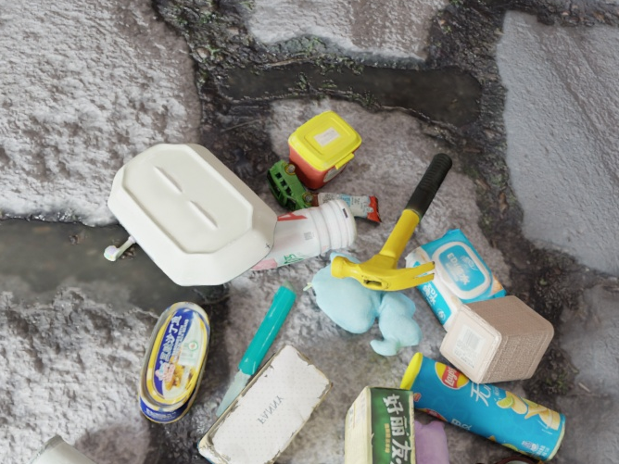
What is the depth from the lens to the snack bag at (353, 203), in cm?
121.6
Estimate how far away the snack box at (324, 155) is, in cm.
121.4
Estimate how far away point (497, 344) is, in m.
1.063
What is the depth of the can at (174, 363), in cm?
104.9
